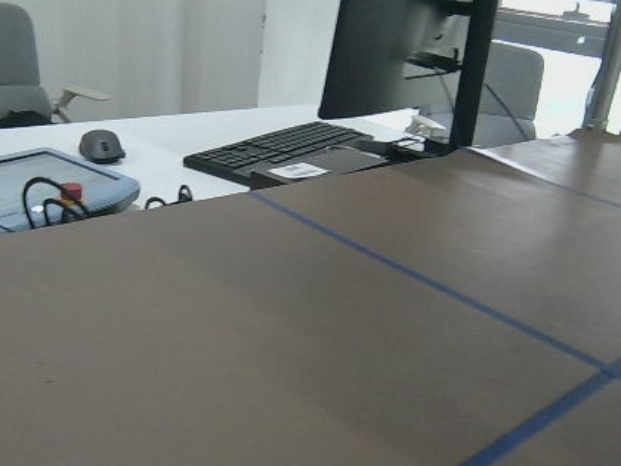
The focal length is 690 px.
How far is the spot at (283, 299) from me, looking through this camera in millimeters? 522 mm
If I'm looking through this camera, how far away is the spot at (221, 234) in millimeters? 623 mm
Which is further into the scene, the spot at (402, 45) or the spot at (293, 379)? The spot at (402, 45)
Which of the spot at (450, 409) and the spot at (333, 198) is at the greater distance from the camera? The spot at (333, 198)
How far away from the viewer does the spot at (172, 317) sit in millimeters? 476 mm
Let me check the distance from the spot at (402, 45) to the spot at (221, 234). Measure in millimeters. 534 mm
